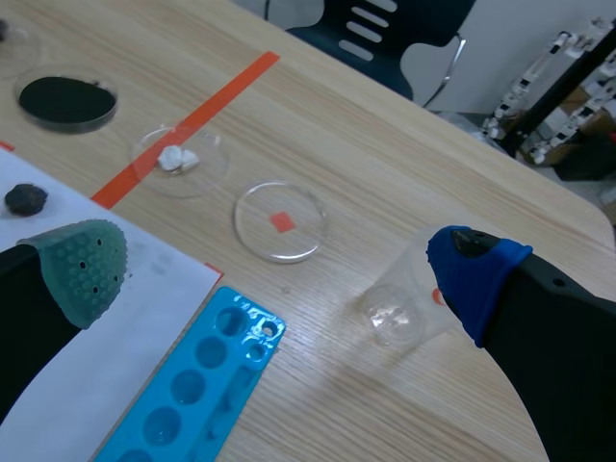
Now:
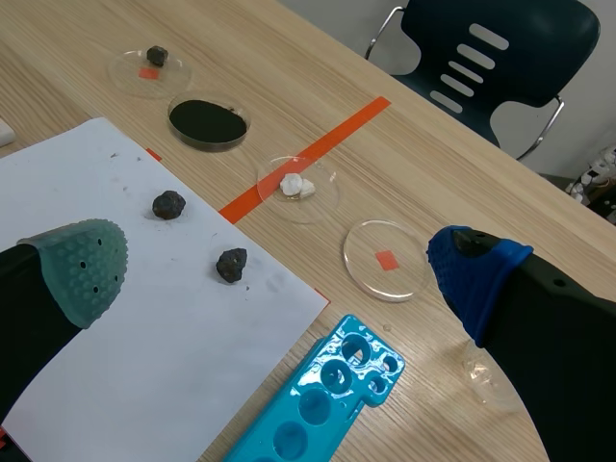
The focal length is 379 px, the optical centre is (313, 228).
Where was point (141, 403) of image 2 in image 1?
[15, 419]
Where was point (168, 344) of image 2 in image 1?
hidden
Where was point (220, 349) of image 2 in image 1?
[105, 344]
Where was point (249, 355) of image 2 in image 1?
[138, 344]
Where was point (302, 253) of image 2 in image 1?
[190, 229]
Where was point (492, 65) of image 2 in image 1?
[394, 8]
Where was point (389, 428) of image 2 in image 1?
[293, 388]
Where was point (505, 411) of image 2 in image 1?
[407, 348]
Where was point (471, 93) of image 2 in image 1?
[379, 39]
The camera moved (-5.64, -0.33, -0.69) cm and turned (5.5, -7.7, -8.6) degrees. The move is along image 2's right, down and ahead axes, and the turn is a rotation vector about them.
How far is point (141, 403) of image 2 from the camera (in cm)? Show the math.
Same point in image 1: (15, 419)
Lens distortion: small
Corrected for the turn = (15, 419) rotated by (-5.5, 7.7, 8.6) degrees = (53, 404)
Disparity in x = 53 − 141 = -88 px
Pixels from centre = 53 − 313 = -260 px
Depth = (focal length × move right − pixels from centre × move ahead) ÷ disparity = (379 × (-5.64) − (-260) × (-0.69)) ÷ (-88) = (-2137.56 − 179.4) ÷ (-88) = -2316.96 ÷ (-88) = 26.3 cm
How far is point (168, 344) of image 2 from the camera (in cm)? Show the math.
Same point in image 1: hidden, so can't triangulate
Depth ≈ 28.1 cm
